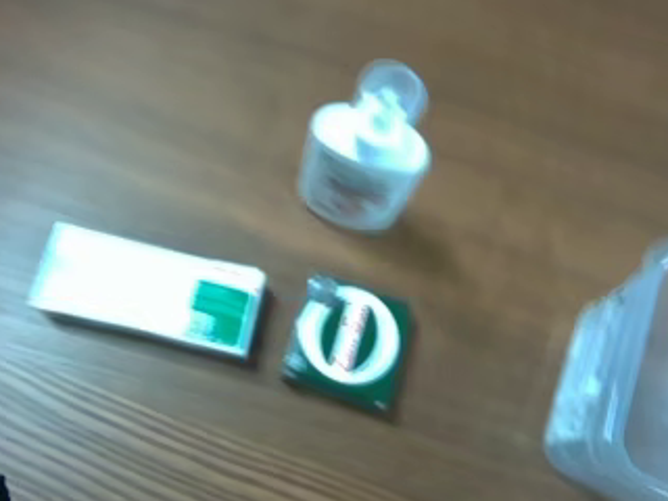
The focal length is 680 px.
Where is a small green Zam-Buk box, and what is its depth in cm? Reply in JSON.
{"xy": [355, 324], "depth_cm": 39.3}
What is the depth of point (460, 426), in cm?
40.9
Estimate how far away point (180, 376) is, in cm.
39.4
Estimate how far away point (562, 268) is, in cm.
45.2
